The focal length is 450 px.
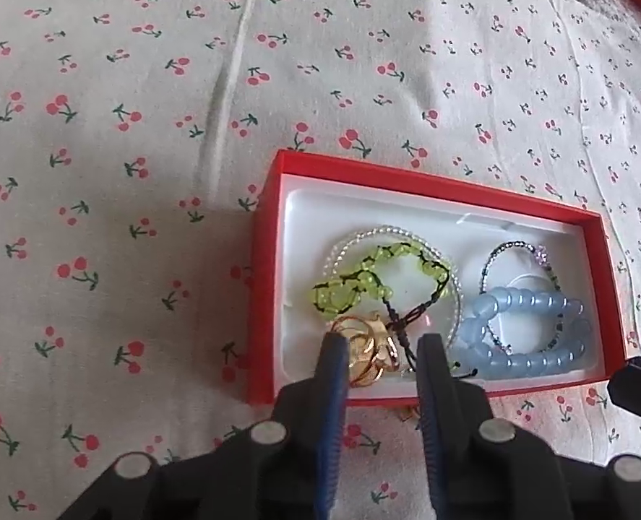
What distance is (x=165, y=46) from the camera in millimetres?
219

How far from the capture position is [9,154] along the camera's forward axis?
0.171 meters

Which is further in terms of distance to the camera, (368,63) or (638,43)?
(638,43)

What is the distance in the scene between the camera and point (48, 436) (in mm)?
139

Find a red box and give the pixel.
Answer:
(264, 289)

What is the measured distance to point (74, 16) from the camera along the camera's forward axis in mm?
207

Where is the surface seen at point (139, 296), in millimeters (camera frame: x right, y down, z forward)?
(-76, 16, 174)

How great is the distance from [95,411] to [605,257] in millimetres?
251

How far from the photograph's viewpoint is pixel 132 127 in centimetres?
19.7

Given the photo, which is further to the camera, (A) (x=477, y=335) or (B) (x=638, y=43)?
(B) (x=638, y=43)

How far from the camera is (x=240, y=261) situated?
0.199 metres

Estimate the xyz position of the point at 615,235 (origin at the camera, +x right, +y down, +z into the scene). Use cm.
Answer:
(22.7, -1.7, 29.0)

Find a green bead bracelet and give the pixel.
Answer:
(373, 274)

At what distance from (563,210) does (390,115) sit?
11.2 centimetres

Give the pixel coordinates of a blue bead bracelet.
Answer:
[517,339]

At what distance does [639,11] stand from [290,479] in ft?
2.858

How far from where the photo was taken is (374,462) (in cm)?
18.3

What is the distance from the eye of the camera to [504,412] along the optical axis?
0.695 feet

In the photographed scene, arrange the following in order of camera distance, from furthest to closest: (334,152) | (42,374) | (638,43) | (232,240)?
(638,43)
(334,152)
(232,240)
(42,374)

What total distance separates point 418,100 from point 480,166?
58 mm
